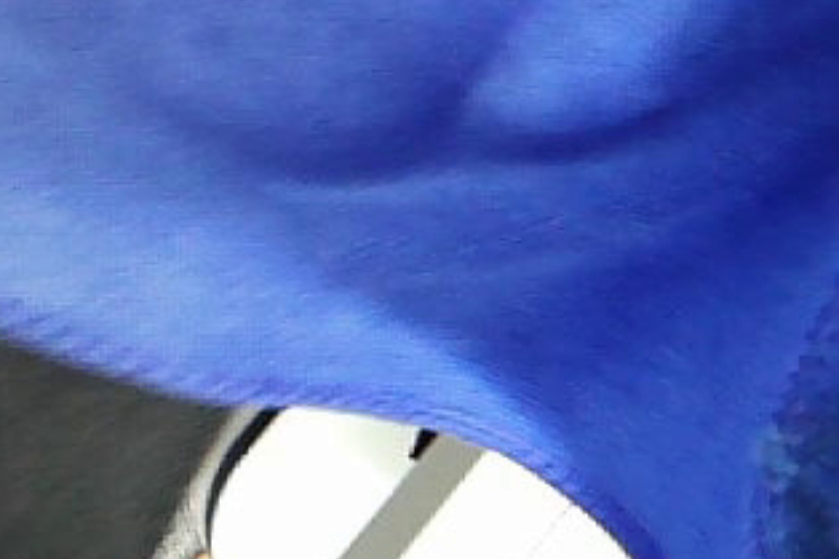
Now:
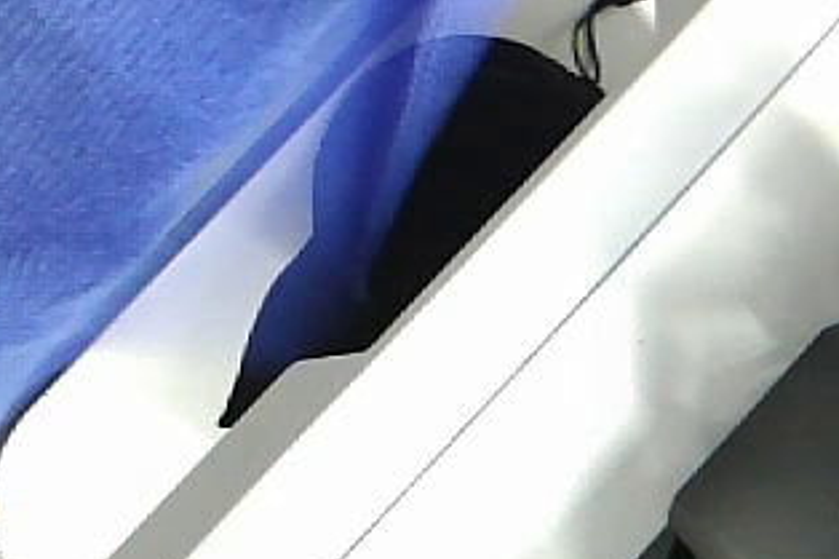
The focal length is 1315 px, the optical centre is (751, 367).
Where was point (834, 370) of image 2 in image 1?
out of view
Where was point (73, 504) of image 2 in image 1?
[282, 546]
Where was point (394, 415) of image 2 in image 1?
hidden
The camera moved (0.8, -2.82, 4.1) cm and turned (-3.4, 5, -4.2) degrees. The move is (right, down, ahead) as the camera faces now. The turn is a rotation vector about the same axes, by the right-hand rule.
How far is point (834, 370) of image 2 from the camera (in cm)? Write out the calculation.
Same point in image 1: out of view, so can't triangulate
Depth ~ 40.9 cm
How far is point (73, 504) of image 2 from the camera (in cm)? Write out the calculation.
Same point in image 1: (282, 546)
Lens distortion: small
Without the rotation = (282, 546) rotated by (3.4, -5, 4.2) degrees = (142, 432)
Disparity in y = 432 - 504 = -72 px
Pixels from centre = 432 - 367 = 65 px
Depth = (focal length * move down - pixels from centre * move ahead) / disparity = (1315 * (-2.82) - 65 * 4.1) / (-72) = (-3708.3 - 266.5) / (-72) = -3974.8 / (-72) = 55.2 cm
